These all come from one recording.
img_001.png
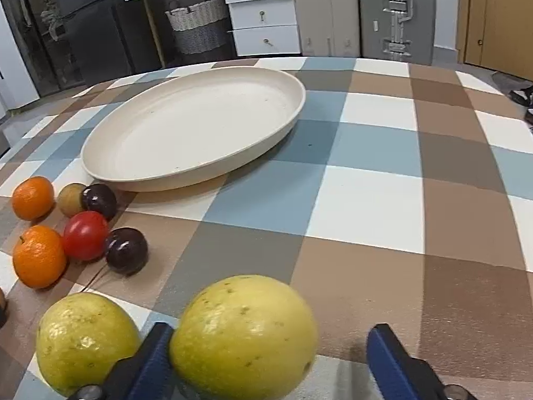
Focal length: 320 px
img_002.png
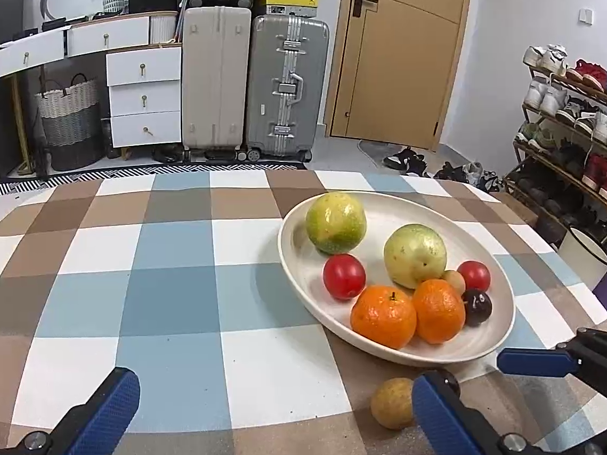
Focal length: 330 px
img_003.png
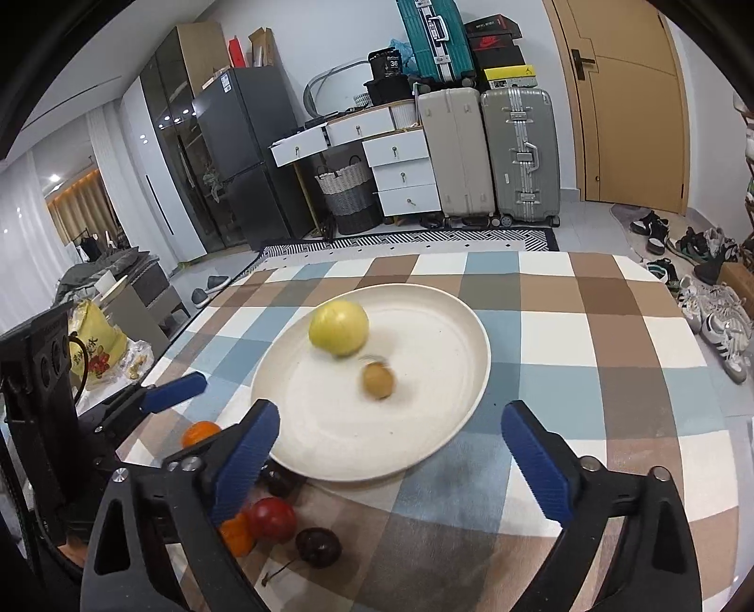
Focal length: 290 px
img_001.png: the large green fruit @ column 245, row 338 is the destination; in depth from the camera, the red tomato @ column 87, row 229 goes closer
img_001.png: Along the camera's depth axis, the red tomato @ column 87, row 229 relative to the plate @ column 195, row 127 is closer.
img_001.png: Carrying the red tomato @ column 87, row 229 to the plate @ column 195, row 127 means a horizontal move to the right in the frame.
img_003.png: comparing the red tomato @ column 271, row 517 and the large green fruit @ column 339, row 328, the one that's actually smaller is the red tomato.
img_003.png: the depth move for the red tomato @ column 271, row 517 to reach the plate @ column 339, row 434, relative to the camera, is farther
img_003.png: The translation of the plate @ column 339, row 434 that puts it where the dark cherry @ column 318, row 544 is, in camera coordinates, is 0.3 cm to the left, 4.6 cm down and 8.4 cm back.
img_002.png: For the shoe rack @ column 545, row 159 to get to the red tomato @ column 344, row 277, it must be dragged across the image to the left.
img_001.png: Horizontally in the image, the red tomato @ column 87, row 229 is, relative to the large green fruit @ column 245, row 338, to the left.
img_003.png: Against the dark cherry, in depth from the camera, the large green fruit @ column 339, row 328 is farther.
